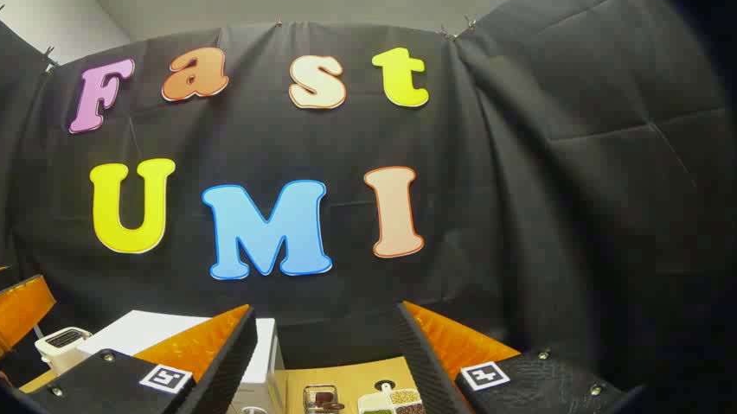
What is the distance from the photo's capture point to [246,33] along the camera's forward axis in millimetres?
700

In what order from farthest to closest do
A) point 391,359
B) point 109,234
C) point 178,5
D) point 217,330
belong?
point 178,5
point 391,359
point 109,234
point 217,330

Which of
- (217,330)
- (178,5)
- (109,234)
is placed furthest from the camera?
(178,5)

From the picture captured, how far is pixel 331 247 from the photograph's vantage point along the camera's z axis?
77.2cm

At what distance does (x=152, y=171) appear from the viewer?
58.5 cm

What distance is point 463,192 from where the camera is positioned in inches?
34.96

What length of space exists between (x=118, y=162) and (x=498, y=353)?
914 millimetres

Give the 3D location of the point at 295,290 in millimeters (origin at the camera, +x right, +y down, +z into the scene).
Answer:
(-199, 273, 728)

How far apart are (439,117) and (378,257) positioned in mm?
572

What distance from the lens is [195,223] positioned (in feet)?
2.127

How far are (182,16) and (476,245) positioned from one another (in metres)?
2.643

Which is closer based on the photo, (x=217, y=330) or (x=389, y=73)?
(x=217, y=330)

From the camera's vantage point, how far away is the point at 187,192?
2.103 ft

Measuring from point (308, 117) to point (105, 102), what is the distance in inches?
27.65

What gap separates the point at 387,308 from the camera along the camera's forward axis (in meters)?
0.807

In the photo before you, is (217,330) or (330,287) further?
(330,287)

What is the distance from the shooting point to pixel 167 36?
0.589 meters

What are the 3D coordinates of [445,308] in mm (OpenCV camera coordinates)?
(264, 382, 837)

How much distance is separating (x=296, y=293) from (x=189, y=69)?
851mm

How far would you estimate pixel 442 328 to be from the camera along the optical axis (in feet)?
0.395

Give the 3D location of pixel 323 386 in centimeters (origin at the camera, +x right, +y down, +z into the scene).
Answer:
(-8.0, 47.5, 50.5)

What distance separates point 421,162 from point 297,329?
699mm

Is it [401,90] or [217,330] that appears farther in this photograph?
[401,90]
